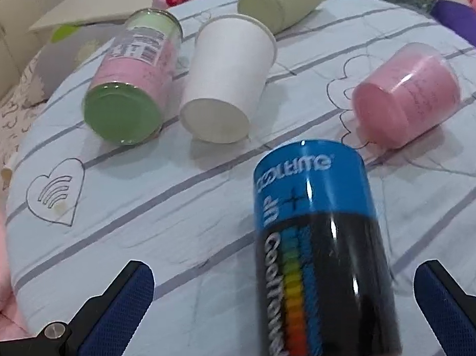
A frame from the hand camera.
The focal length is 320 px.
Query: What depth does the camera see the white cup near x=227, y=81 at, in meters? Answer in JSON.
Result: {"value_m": 0.208}
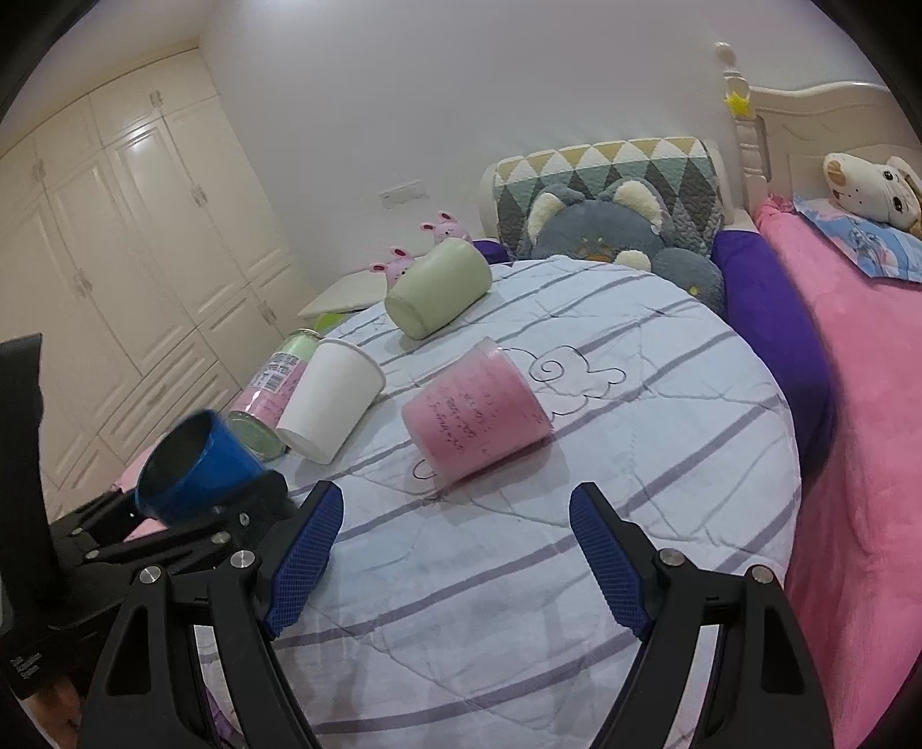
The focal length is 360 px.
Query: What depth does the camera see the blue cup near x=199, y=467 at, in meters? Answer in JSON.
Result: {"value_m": 0.123}
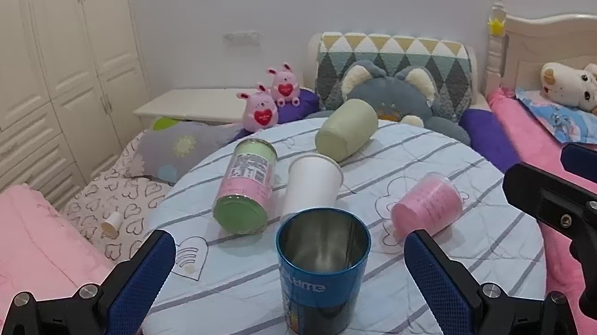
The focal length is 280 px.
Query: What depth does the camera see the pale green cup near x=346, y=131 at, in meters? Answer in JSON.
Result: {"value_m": 0.428}
